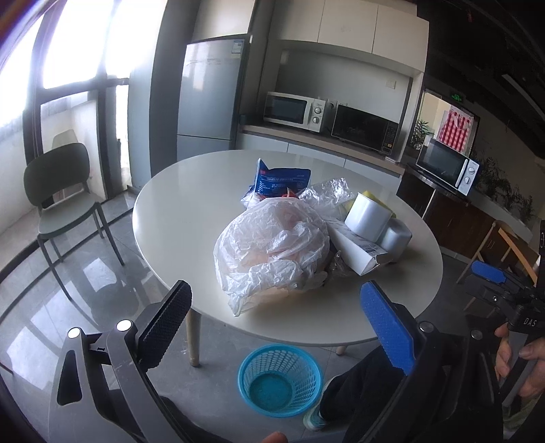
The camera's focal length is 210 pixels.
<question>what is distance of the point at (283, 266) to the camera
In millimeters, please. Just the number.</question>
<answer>225</answer>
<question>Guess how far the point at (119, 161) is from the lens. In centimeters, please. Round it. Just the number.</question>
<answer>156</answer>
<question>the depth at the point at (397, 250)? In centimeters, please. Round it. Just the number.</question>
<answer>31</answer>
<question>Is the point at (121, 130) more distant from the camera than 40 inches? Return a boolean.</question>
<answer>true</answer>
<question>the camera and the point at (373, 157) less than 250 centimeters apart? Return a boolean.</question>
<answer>true</answer>
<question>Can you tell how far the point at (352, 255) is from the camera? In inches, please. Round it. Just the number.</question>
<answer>11</answer>
